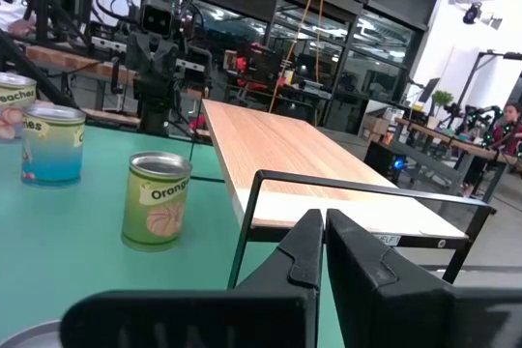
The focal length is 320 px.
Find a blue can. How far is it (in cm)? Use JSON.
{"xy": [52, 143], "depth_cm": 39.6}
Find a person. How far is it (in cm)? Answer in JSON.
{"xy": [502, 124], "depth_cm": 330.5}
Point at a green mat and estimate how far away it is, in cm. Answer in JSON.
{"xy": [79, 262], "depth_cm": 30.8}
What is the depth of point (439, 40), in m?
4.829
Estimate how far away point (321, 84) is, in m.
4.916
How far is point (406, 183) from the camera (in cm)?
394.2
